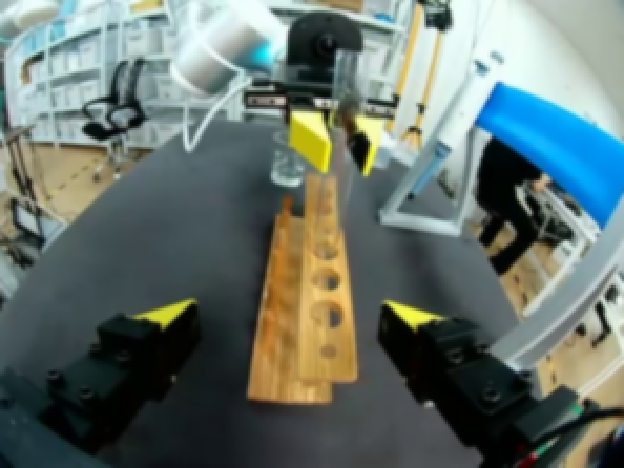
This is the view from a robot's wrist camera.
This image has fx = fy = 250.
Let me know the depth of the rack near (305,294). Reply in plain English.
Depth: 16.9 cm.
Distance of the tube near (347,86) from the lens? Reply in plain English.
It's 12.5 cm away.
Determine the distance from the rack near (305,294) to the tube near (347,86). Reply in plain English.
approx 13.3 cm
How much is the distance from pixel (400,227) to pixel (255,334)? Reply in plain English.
They're about 29.0 cm apart.
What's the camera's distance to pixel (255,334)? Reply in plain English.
Maybe 22.3 cm.
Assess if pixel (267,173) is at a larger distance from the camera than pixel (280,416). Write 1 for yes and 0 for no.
1
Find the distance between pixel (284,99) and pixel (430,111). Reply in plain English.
Somewhere around 244.2 cm.
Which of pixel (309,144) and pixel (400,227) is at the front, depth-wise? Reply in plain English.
Pixel (309,144) is closer to the camera.
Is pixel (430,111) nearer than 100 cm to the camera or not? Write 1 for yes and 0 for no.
0
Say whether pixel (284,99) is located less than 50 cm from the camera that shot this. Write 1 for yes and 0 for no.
1
